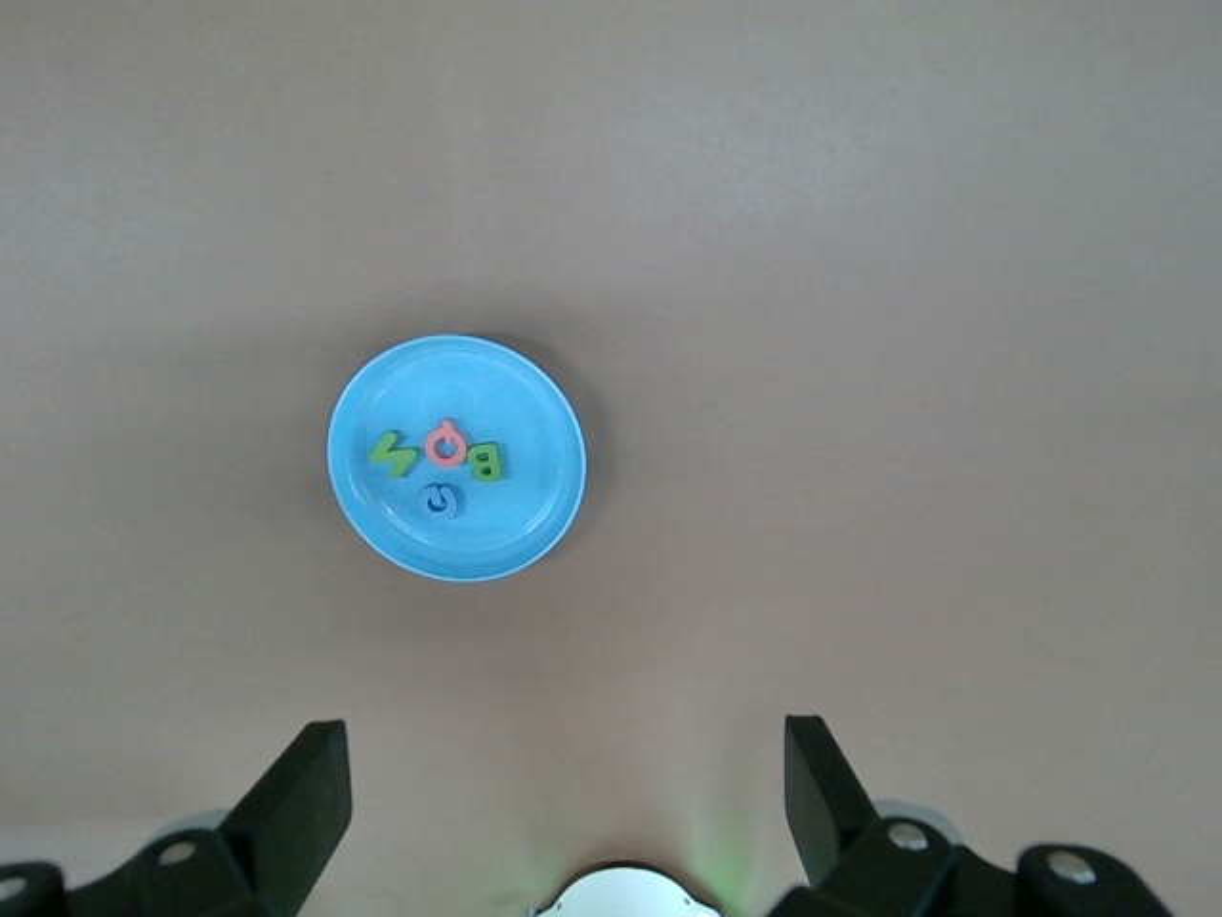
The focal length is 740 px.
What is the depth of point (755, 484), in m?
0.59
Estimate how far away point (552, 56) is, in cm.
50.3
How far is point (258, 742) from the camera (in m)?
0.67
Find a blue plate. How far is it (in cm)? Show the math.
Location: (455, 447)
Opposite edges: (329, 459), (585, 459)
Apparent span = 585 − 329 = 256 px
Real span ≈ 19.6 cm
Distance from the camera = focal length × real span / apparent span = 740 × 19.6 / 256 = 56.7 cm
